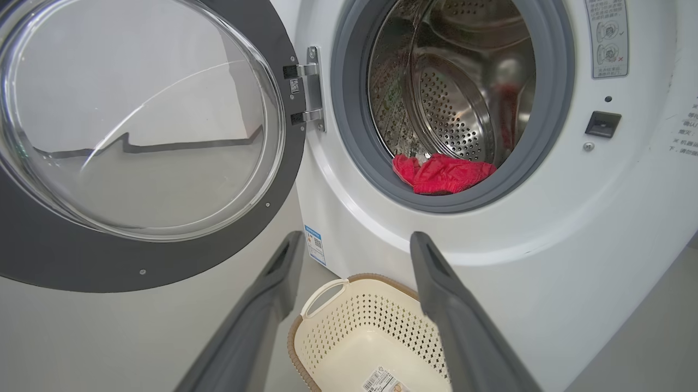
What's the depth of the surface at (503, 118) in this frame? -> Approximately 0.630 meters.
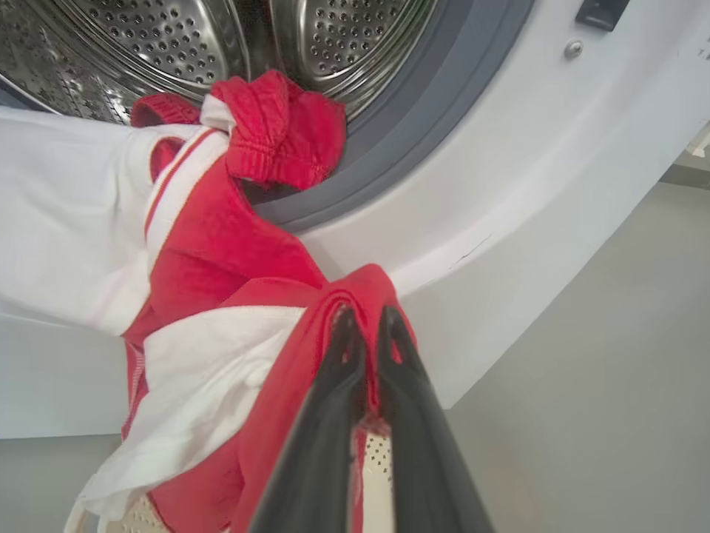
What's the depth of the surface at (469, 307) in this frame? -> Approximately 0.309 meters.
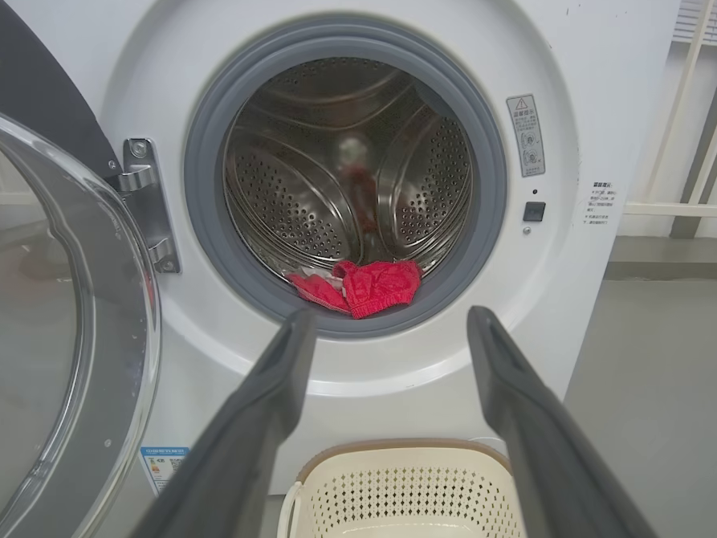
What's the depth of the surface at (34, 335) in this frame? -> Approximately 0.311 meters.
